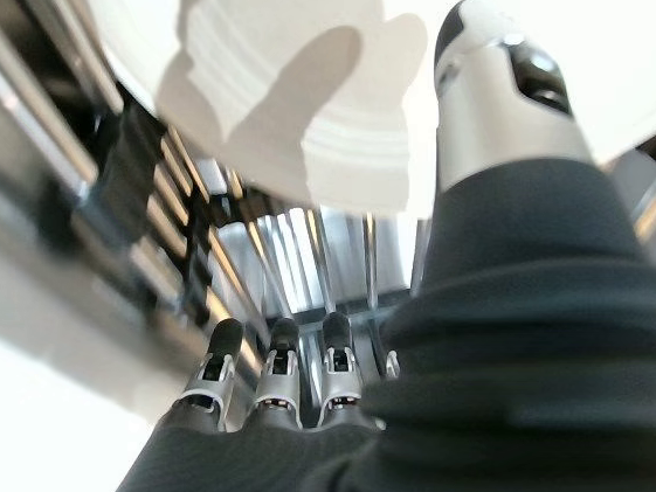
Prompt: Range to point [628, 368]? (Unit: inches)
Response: 1.7 inches.

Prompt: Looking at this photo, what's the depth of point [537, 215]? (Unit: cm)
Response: 4.9 centimeters.

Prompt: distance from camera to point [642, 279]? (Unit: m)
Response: 0.043 meters.

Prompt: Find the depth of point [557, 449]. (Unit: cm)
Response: 4.3 centimeters.

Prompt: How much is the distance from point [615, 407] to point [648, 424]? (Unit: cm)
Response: 0.3 centimeters.

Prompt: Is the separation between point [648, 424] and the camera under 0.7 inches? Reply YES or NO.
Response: NO.

